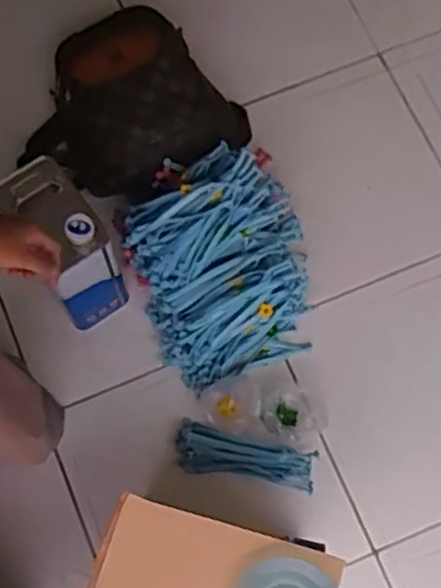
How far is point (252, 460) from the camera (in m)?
1.121
